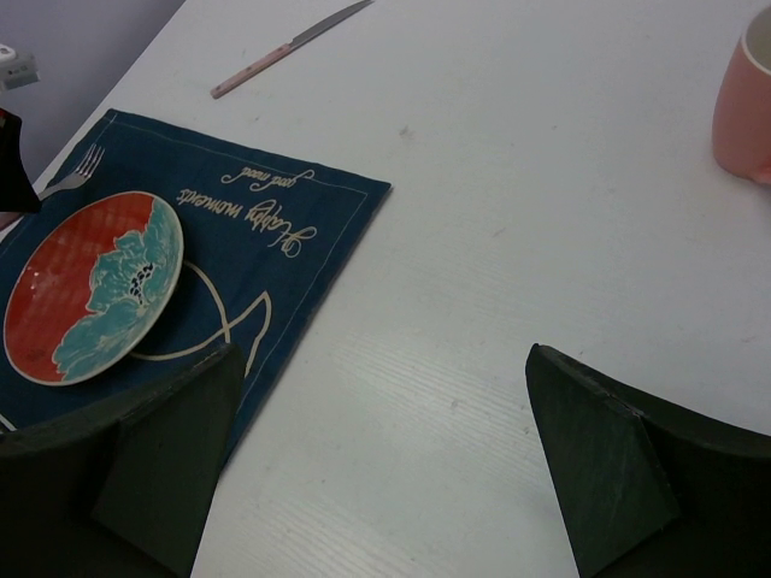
Estimate the offset from the camera to the pink cup in centimeters, expressed along x right, y up, z forward.
Answer: [23.8, 11.6, 30.9]
